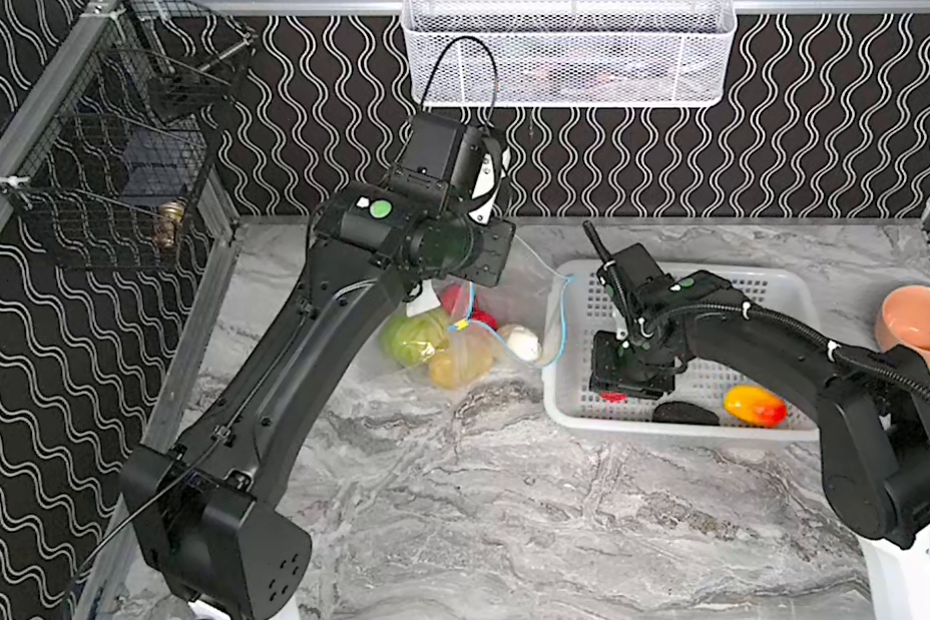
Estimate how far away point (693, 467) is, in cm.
96.2
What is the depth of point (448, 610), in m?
0.85
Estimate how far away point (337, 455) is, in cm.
96.7
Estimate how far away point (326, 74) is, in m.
1.07
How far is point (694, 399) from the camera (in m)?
1.01
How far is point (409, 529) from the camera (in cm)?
91.2
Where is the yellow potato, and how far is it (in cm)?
(466, 348), 78.6 cm
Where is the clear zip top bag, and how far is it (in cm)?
(486, 327), 81.6 cm
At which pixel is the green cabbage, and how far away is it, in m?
(406, 341), 0.996 m
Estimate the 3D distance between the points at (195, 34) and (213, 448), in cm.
76.4
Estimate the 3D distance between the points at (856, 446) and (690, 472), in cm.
42.2
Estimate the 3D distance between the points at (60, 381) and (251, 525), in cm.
56.5
